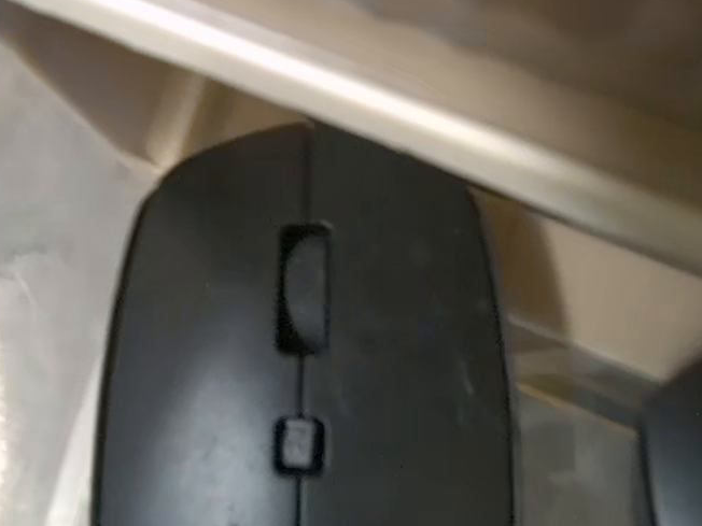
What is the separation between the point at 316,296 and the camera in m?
0.102

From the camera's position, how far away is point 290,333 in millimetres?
100

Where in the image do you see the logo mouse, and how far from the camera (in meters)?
(305, 499), 0.093 meters

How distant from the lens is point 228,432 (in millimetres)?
96

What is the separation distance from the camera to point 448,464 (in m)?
0.096

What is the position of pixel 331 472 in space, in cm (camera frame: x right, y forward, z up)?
(-0.3, 9.4, -2.5)

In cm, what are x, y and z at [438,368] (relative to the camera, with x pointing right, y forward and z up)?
(1.2, 10.0, -1.3)

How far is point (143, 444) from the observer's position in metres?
0.097

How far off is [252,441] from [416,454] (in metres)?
0.021

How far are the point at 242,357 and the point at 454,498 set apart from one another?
32 mm

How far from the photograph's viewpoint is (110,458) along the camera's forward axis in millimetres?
98

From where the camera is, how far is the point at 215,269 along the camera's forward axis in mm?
104

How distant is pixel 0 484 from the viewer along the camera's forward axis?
0.204 meters
